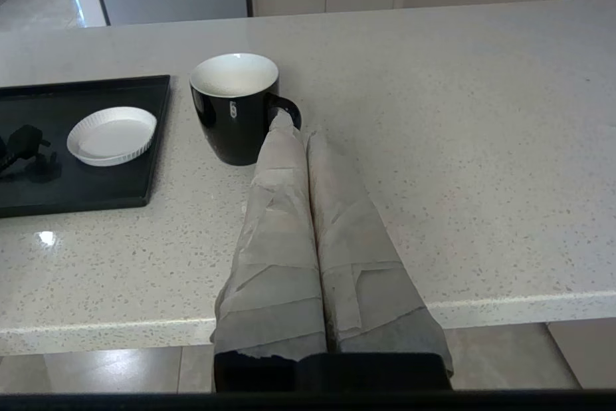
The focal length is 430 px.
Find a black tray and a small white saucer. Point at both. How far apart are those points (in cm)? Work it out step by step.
Black tray: pixel (6, 102), depth ~ 53.5 cm
Small white saucer: pixel (111, 136), depth ~ 47.8 cm
Difference in the image plane ~ 16.2 cm
Depth difference = 53.5 - 47.8 = 5.7 cm
Distance = sqrt(difference in the image plane**2 + depth difference**2) = sqrt(16.2**2 + 5.7**2) = 17.2 cm
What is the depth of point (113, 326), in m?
0.33
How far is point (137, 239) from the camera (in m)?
0.38
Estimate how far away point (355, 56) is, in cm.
60.4
